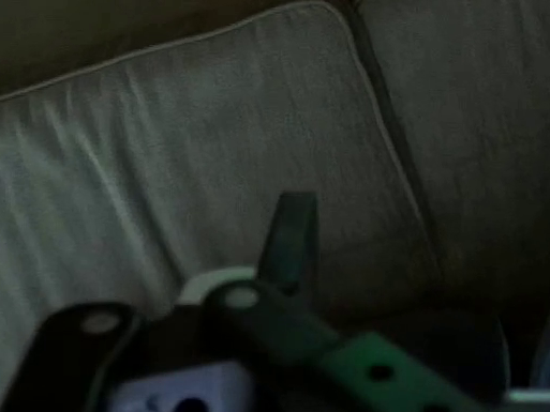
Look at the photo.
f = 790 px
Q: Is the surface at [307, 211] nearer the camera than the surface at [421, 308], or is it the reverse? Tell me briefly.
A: The surface at [307, 211] is closer.
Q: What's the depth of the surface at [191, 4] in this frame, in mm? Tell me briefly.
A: Somewhere near 1273 millimetres.
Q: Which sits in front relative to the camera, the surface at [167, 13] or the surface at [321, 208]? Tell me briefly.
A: It's the surface at [321, 208].
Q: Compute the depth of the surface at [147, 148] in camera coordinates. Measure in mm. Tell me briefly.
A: It's 835 millimetres away.
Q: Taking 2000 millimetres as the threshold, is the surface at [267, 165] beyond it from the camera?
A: no
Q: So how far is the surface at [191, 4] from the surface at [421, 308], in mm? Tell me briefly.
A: Just about 684 millimetres.
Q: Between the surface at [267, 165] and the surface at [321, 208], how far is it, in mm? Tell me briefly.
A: Estimated: 71 millimetres.
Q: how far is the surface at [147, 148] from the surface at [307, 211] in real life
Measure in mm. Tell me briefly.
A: approx 704 millimetres
